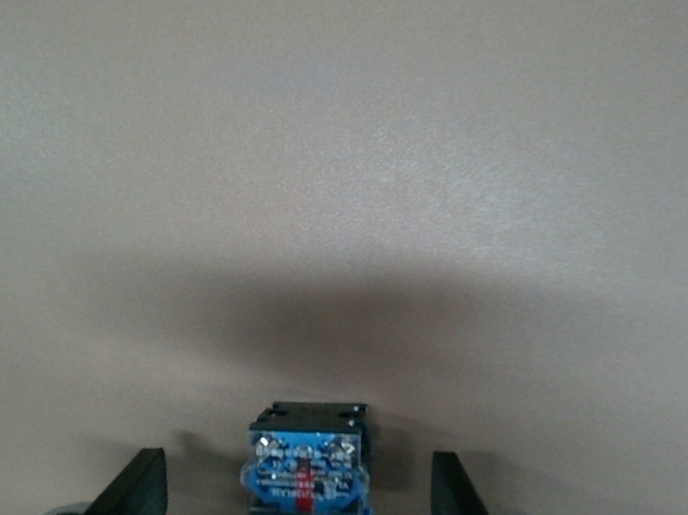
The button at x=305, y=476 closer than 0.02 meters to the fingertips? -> No
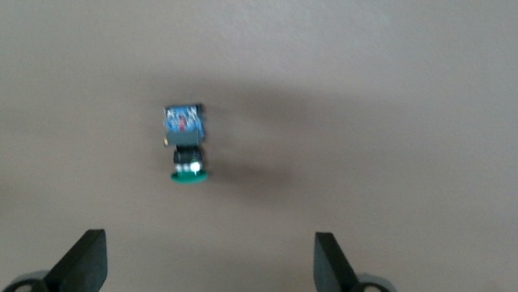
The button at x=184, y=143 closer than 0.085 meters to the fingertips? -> No
